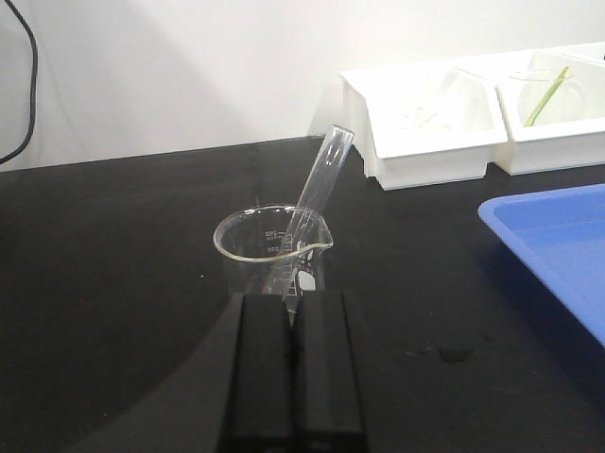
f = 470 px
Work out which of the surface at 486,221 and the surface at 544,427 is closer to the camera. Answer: the surface at 544,427
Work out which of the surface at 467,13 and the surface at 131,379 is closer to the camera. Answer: the surface at 131,379
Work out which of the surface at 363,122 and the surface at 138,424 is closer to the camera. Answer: the surface at 138,424
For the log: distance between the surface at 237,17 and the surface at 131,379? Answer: 57.5 cm
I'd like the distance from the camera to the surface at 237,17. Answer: 73.1 cm
